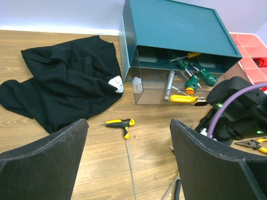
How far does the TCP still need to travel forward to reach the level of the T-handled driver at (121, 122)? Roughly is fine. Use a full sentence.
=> Ignoring sideways offset, the T-handled driver at (121, 122) is ahead of the fingertips along the tool axis by 16 cm.
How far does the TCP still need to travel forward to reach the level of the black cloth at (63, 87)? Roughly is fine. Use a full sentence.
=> Ignoring sideways offset, the black cloth at (63, 87) is ahead of the fingertips along the tool axis by 20 cm.
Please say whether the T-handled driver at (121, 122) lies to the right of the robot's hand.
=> nope
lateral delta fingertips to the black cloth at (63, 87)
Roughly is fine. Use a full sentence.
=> To line the gripper up with the black cloth at (63, 87), it needs to move 17 cm to the left.
